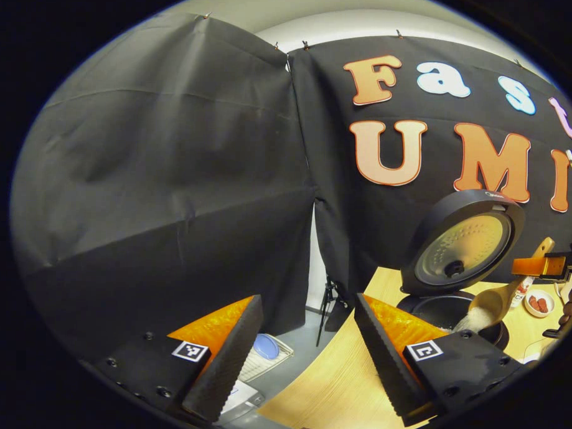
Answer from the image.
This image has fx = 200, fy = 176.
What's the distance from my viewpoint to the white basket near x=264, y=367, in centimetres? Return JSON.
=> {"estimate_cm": 88.0}
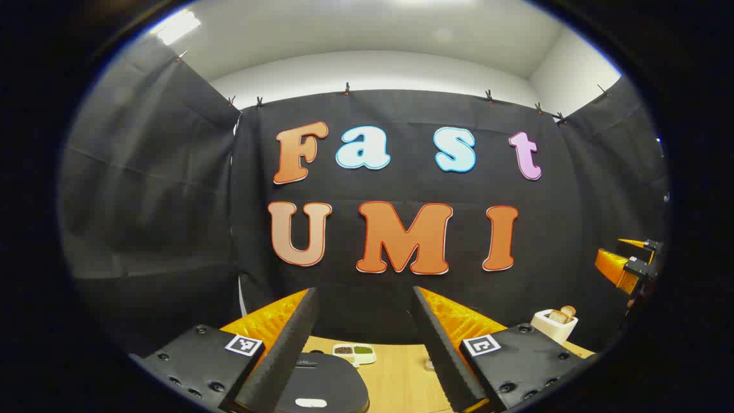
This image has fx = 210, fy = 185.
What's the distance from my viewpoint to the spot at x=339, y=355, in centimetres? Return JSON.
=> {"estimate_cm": 57.1}
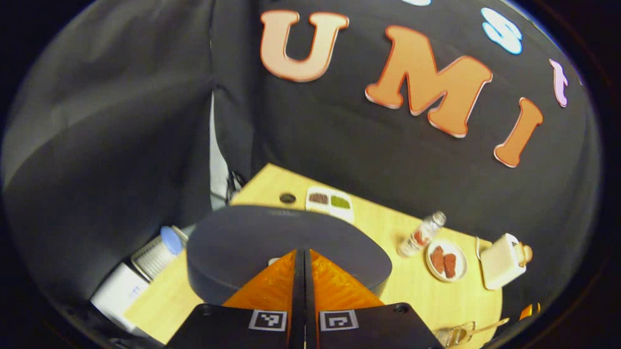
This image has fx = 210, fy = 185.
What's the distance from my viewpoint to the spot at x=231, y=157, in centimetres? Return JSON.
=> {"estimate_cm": 104.5}
